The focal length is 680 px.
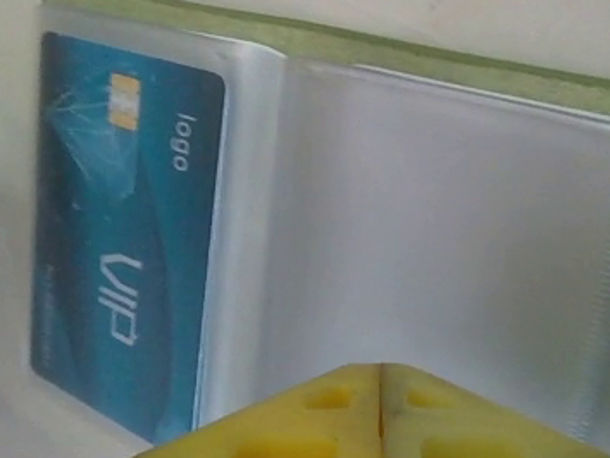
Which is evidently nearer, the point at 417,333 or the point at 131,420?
the point at 417,333

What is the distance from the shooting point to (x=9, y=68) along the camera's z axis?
18.0 centimetres

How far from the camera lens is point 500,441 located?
7.3 cm

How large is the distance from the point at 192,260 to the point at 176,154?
0.02 meters

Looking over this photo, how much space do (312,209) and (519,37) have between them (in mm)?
52

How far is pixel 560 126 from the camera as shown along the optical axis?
0.342 feet

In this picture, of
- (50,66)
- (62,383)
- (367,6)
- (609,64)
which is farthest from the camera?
(62,383)

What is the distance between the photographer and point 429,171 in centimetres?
11.7

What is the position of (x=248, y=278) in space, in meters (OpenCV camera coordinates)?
(-0.012, 0.010, 0.150)

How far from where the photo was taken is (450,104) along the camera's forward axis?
0.11 metres

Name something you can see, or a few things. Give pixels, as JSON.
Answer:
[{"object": "clear sleeves", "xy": [460, 243]}]

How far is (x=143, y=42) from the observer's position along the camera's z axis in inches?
5.35

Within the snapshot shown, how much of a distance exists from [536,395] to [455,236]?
3.0 cm

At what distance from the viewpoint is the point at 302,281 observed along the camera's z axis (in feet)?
0.46

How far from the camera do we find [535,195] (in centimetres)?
10.8

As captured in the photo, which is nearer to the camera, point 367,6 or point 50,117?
point 367,6

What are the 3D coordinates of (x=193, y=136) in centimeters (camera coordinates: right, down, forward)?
(-2.1, -1.8, 13.2)

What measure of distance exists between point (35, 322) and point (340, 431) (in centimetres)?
12.2
